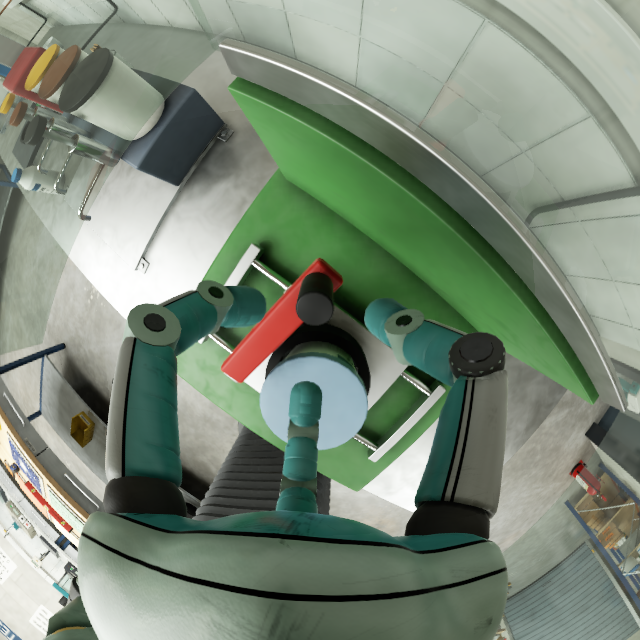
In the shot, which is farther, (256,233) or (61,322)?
(61,322)

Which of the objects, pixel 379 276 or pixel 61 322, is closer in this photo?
pixel 379 276

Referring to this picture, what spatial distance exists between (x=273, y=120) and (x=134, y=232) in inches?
19.42

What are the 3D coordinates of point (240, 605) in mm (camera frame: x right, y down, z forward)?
(-7, 26, 15)

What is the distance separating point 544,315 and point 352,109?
16.8cm

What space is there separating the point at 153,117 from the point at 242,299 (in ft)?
1.342

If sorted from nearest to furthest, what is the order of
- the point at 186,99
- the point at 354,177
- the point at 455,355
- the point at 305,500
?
the point at 455,355 < the point at 305,500 < the point at 354,177 < the point at 186,99

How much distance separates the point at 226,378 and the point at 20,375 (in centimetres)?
366.4

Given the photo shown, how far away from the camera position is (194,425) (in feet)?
5.277

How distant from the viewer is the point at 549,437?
1484 mm

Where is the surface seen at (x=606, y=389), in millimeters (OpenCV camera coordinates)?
(220, 53, 123)

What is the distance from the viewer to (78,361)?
1608 mm

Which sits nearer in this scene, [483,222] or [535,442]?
[483,222]

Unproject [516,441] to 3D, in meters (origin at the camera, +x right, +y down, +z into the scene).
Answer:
(0.500, 0.309, 0.526)

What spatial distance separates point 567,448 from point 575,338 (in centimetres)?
265.3

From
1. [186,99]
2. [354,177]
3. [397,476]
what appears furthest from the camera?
[397,476]

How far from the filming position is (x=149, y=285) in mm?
505

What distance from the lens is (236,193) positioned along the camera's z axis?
460 mm

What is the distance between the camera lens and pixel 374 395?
0.354 metres

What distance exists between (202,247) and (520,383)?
0.738m

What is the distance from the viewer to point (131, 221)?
468mm

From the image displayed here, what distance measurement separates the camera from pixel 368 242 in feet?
1.131

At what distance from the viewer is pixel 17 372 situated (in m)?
1.767
